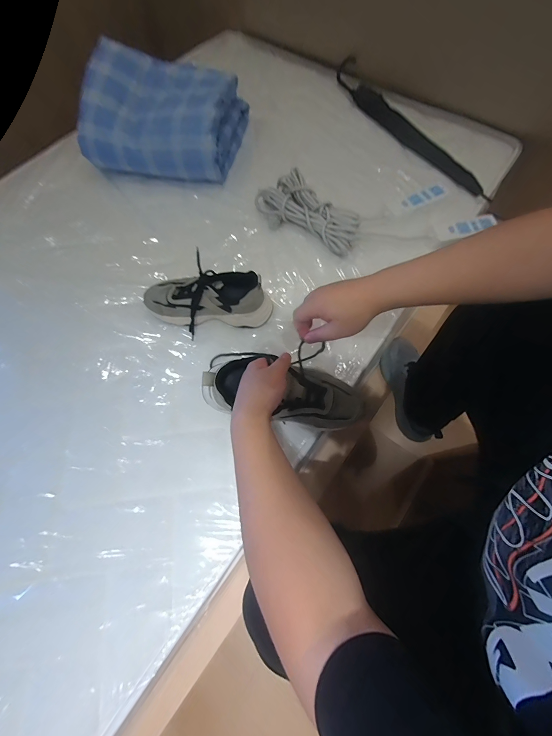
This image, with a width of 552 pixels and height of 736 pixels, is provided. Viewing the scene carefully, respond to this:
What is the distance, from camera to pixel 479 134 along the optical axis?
35.18 inches

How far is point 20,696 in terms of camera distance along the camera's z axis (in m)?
0.445

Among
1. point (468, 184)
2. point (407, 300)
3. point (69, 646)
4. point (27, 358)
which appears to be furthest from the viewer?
point (468, 184)

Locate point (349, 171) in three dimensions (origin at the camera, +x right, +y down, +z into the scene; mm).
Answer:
(199, -530, 822)

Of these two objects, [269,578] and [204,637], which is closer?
[269,578]

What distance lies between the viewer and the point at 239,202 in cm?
79.9

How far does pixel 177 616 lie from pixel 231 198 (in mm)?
913

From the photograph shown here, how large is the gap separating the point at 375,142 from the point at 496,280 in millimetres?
787

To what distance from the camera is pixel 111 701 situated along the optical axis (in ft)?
1.485

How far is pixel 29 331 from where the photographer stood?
0.667 metres

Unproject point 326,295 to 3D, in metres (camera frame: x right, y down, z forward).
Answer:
(0.064, -0.093, 0.390)

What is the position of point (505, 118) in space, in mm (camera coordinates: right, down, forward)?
(810, -881, 1075)

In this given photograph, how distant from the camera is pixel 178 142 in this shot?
0.723m

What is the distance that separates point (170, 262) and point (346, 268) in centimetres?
42.5

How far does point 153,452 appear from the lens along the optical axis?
583 mm

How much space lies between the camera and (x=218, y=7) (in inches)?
41.58

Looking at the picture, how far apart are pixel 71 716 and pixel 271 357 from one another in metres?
0.598

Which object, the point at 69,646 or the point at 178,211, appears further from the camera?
the point at 178,211

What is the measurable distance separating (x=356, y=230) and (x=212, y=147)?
15.86 inches

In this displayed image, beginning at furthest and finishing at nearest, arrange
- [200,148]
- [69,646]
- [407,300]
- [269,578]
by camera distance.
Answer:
1. [200,148]
2. [69,646]
3. [407,300]
4. [269,578]

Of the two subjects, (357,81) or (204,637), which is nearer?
(204,637)

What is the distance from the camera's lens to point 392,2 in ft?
2.744

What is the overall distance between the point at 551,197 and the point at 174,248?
2.714 ft
